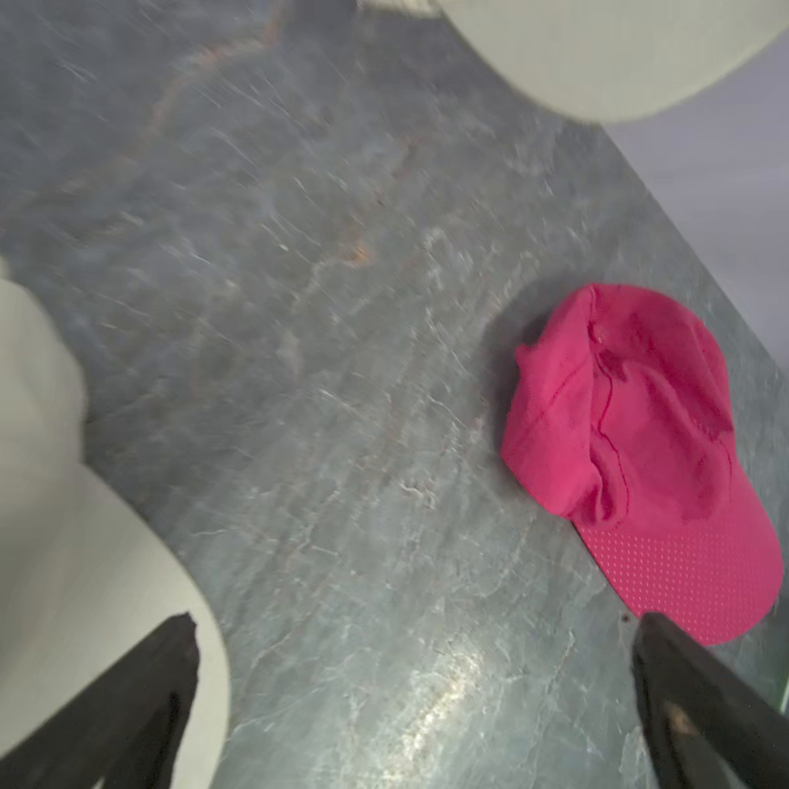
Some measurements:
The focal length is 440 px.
- Determine the physical width of the cap near (617, 445).
[1] 13.2 cm
[2] 21.7 cm
- 1
- how long the cap near (617, 445) in real life
[1] 24.0 cm
[2] 43.0 cm
- 1
- Work out how far the cap near (617, 445) is from the camera's viewpoint.
[1] 28.6 cm
[2] 18.1 cm
- 1
